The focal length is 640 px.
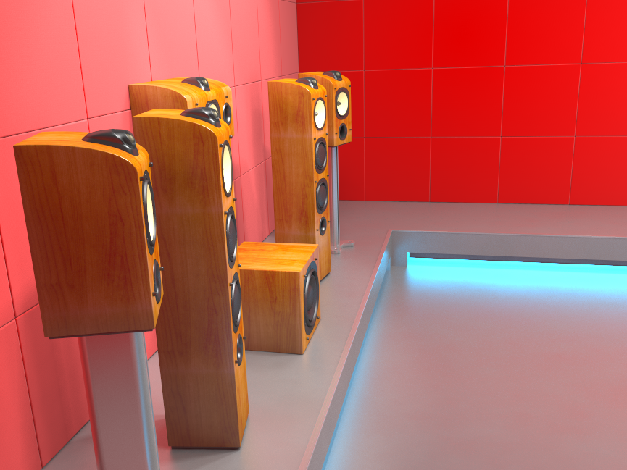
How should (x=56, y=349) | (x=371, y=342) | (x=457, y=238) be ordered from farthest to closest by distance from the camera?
(x=457, y=238) > (x=371, y=342) > (x=56, y=349)

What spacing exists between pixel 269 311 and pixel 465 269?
6.67ft

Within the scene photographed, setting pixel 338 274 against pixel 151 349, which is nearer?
pixel 151 349

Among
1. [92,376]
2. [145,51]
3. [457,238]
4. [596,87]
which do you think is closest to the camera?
[92,376]

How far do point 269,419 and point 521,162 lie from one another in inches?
130

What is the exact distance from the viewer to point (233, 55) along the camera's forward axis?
347 centimetres

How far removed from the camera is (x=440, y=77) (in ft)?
15.5

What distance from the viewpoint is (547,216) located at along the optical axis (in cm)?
450

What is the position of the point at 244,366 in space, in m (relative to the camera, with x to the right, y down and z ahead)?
(-0.23, 0.44, 2.11)

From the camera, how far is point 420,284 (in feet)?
13.2

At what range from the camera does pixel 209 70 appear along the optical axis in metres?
3.15

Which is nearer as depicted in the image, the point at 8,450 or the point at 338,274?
the point at 8,450

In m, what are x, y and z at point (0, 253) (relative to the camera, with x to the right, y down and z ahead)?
(-0.85, 0.05, 1.72)

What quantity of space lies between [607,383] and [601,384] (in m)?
0.03

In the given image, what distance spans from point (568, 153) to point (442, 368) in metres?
2.41

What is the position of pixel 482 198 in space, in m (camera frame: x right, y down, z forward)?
(1.27, -0.27, 4.90)

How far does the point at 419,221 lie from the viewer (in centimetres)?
446

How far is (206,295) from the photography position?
1857mm

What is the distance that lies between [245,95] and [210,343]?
212 centimetres

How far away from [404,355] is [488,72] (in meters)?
2.44

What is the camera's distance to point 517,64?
4574 mm

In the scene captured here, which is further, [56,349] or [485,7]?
[485,7]

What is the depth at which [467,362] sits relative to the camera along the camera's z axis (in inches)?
119
